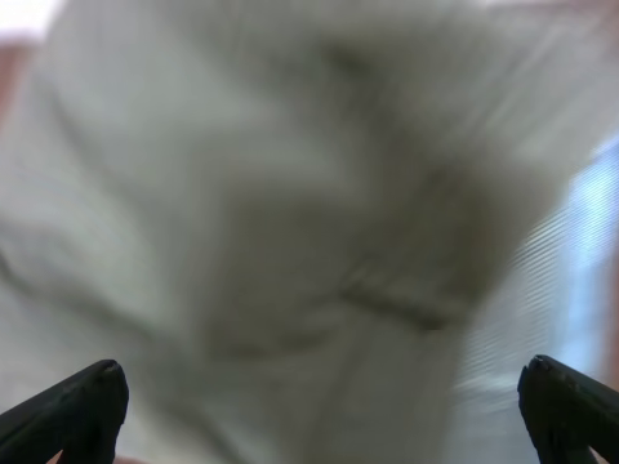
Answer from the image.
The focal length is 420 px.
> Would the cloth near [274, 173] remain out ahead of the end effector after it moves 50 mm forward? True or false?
True
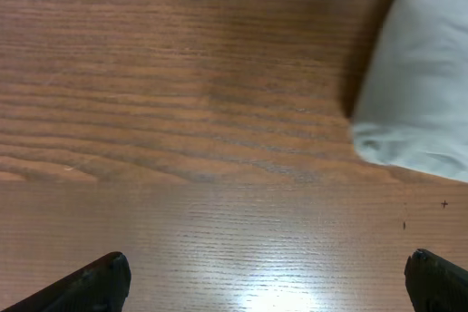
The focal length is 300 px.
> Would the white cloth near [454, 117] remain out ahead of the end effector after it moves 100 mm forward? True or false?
True
